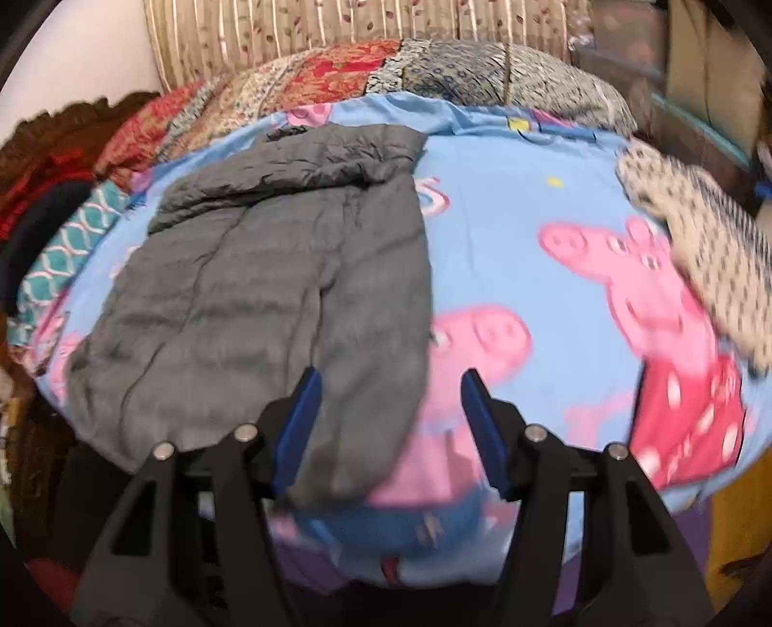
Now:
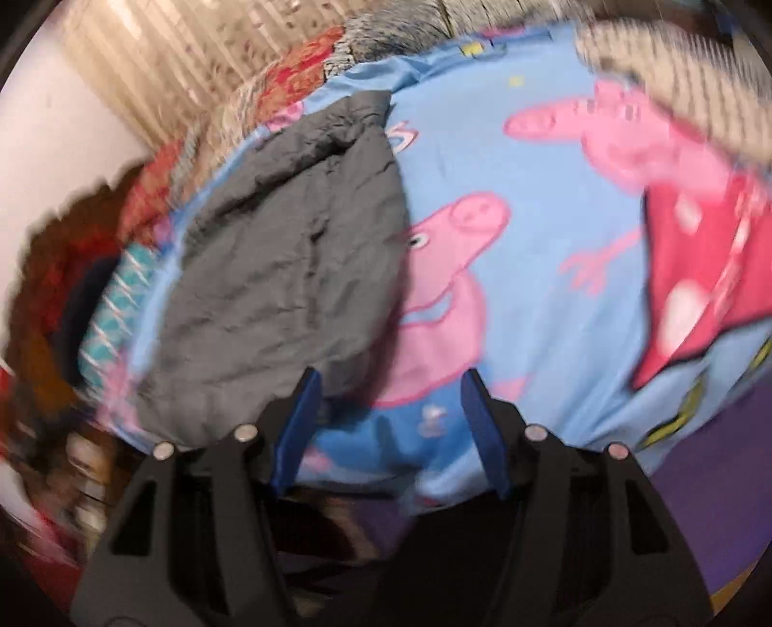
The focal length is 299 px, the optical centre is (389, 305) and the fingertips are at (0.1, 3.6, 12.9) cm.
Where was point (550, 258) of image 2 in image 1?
[556, 402]
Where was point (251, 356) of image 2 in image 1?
[218, 402]
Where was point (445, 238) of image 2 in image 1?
[465, 348]
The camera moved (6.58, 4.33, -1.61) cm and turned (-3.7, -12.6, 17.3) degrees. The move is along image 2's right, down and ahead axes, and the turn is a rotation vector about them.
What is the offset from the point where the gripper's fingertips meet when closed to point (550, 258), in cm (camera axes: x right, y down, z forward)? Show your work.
Same point in image 1: (556, 402)
Lens distortion: too large to triangulate
Depth by eye ≈ 16.3 cm
Right of the camera ≈ 9.9 cm
Down from the camera ≈ -2.8 cm
From the fingertips = (right, down, depth) − fingertips = (9.9, -2.8, 16.3) − (0.1, 3.6, 12.9) = (9.8, -6.4, 3.4) cm
Between the fingers? no
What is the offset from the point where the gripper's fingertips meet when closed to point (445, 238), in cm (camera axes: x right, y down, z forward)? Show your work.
Same point in image 1: (465, 348)
Lens distortion: small
With the camera's turn undone = (465, 348) rotated by (3.7, 12.6, -17.3) degrees = (546, 295)
Shift in x = 546 − 445 = 101 px
Pixels from centre = 546 − 389 = 157 px
Depth = (focal length × move right − pixels from centre × move ahead) / shift = (299 × 6.58 − 157 × (-1.61)) / 101 = (1967.42 − (-252.77)) / 101 = 2220.19 / 101 = 22.0 cm
Right of the camera ≈ 4.2 cm
Down from the camera ≈ -5.1 cm
From the fingertips = (right, down, depth) − fingertips = (4.2, -5.1, 22.0) − (0.1, 3.6, 12.9) = (4.1, -8.7, 9.1) cm
Between the fingers? no
